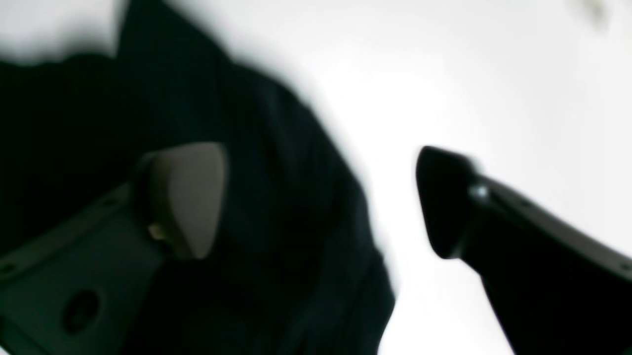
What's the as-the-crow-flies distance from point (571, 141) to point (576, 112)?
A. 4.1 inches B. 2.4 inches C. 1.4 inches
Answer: C
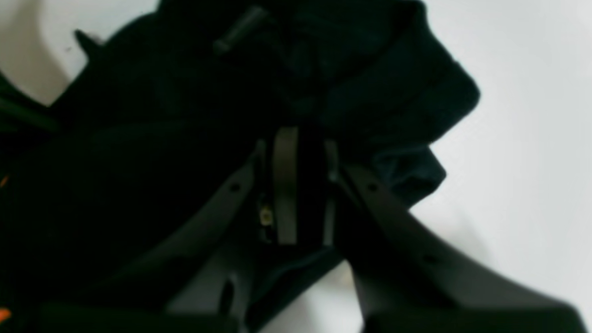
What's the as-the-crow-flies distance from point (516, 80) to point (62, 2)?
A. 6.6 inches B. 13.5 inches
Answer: B
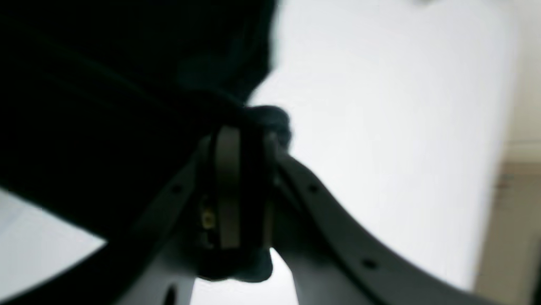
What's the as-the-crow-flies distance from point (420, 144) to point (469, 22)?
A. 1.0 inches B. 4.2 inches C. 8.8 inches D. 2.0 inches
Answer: C
